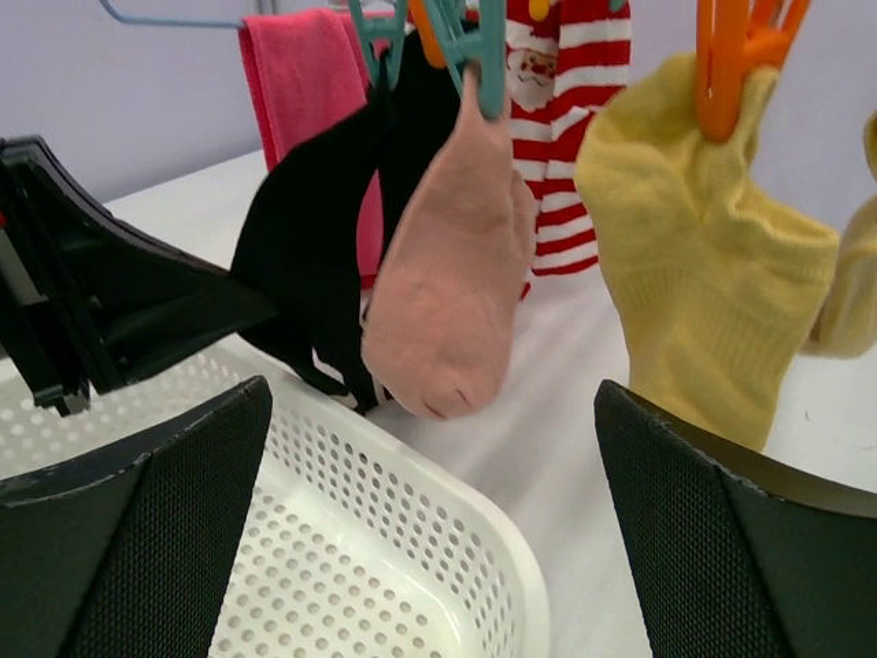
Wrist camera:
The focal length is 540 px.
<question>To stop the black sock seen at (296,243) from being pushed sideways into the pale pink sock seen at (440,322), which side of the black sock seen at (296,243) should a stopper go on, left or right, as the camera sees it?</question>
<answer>Right.</answer>
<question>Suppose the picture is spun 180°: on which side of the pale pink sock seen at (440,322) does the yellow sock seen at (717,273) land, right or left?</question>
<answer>Left.</answer>
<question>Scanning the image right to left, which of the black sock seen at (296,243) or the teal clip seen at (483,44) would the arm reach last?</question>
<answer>The black sock.</answer>
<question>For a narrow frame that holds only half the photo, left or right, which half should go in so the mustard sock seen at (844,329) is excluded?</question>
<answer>Left.</answer>
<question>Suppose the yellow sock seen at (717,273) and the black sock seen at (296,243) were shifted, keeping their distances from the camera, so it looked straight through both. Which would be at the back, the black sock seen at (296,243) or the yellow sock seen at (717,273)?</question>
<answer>The black sock.</answer>
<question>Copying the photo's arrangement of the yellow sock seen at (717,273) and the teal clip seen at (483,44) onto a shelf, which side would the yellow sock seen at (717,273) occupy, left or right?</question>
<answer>Right.</answer>
